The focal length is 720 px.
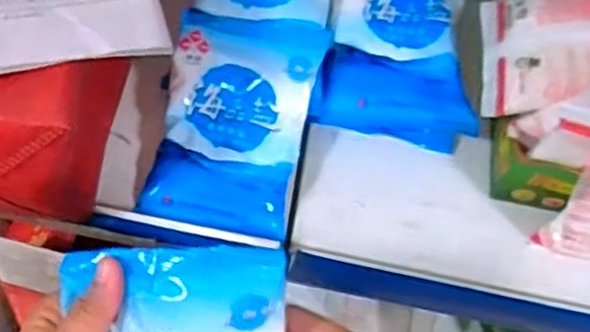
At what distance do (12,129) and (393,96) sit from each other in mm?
298

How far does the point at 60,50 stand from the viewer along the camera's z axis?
0.417 metres

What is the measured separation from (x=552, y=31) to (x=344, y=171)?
0.582 feet

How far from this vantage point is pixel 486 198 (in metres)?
0.591

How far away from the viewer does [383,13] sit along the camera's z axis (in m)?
0.608

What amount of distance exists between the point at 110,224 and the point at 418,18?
0.969 ft

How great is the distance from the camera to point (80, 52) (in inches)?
16.52

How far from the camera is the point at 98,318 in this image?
334 mm

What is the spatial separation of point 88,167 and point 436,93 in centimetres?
27.2

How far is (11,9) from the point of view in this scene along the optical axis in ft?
1.385

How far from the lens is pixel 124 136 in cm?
57.2

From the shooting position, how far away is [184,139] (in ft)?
1.776

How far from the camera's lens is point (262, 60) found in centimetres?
54.9

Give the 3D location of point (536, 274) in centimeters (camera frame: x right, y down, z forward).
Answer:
(17.6, 8.2, 56.6)

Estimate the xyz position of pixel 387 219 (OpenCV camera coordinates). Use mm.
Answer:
(69, 42, 571)

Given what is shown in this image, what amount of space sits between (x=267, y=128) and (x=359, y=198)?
92 millimetres

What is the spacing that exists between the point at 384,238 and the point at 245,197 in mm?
111

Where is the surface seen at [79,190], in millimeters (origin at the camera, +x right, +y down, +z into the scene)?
(-157, 18, 507)
